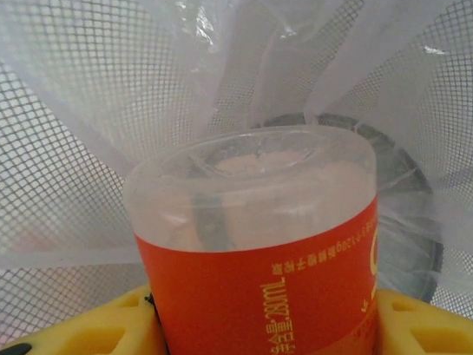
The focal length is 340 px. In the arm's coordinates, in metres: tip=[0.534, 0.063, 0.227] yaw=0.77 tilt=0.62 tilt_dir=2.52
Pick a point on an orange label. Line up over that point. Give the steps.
Orange label: at (269, 300)
Where the gripper would land: (271, 307)
Error right in the picture ≈ 0.003 m
Error up in the picture ≈ 0.008 m
Picture right, in the arm's axes = (cos(yaw), sin(yaw)) = (cos(0.77), sin(0.77)) = (0.718, 0.696)
Picture up, in the arm's axes = (-sin(yaw), cos(yaw)) = (-0.696, 0.718)
Move = error right * picture right + error up * picture up = 0.003 * (0.718, 0.696) + 0.008 * (-0.696, 0.718) = (-0.003, 0.008) m
Goal = tip + move = (0.534, 0.063) + (-0.003, 0.008) = (0.531, 0.071) m
Distance to move = sqrt((-0.003)^2 + 0.008^2) = 0.009 m
Lined up to begin with (within 0.02 m)? 0.009 < 0.02, so yes
